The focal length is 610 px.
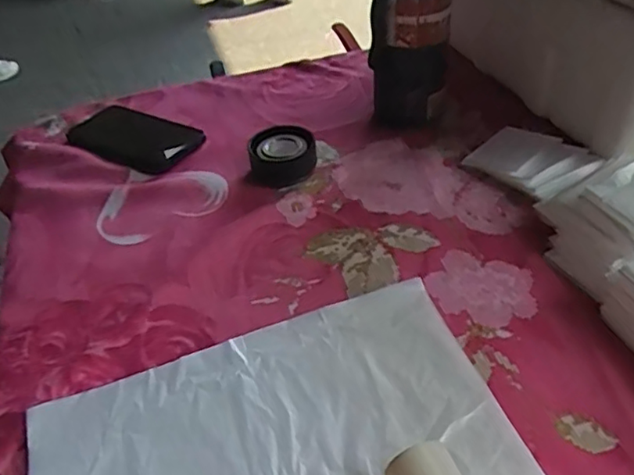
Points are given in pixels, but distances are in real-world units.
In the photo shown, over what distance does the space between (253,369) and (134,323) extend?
10.9cm

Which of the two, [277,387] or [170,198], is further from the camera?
[170,198]

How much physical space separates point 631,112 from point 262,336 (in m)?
0.370

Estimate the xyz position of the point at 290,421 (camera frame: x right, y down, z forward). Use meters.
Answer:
(-0.018, 0.124, 0.410)

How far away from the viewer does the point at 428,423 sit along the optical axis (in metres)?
0.401

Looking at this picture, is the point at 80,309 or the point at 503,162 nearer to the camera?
the point at 80,309

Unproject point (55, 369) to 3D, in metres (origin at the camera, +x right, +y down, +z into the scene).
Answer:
(-0.197, 0.099, 0.455)

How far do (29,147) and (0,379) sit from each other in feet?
0.999

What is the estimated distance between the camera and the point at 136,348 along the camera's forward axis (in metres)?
0.466

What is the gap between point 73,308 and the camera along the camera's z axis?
50.0 cm

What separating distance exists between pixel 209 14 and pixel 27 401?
1419mm

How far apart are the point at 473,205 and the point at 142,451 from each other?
0.347m

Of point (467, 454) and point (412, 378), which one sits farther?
point (412, 378)

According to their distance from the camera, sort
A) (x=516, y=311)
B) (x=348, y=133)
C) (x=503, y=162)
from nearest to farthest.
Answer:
(x=516, y=311) → (x=503, y=162) → (x=348, y=133)

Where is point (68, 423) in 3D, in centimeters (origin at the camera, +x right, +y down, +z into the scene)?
(-16.7, 12.5, 40.7)

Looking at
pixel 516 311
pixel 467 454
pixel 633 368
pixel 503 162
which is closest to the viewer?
pixel 467 454

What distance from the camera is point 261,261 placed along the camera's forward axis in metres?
0.518

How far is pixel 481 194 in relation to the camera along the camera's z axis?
567mm

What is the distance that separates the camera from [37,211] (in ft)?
1.973

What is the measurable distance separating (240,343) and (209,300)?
0.054 meters

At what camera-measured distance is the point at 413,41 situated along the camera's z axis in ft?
1.916

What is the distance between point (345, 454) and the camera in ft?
1.283

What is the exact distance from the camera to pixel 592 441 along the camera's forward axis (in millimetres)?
392
